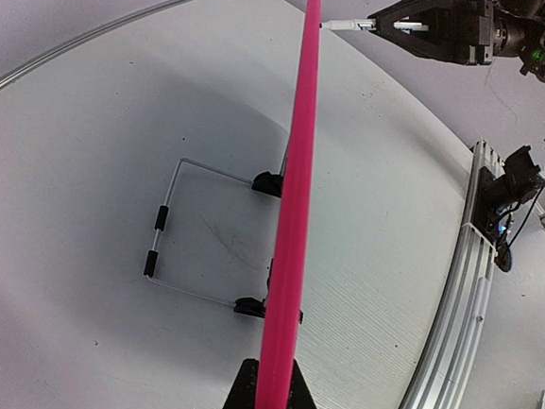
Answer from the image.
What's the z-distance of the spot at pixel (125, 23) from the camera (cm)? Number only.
48.0
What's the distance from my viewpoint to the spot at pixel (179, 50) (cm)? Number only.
48.6
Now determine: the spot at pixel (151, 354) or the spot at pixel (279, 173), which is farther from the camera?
spot at pixel (279, 173)
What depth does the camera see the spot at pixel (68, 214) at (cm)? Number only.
30.8
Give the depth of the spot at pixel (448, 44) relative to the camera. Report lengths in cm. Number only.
23.8
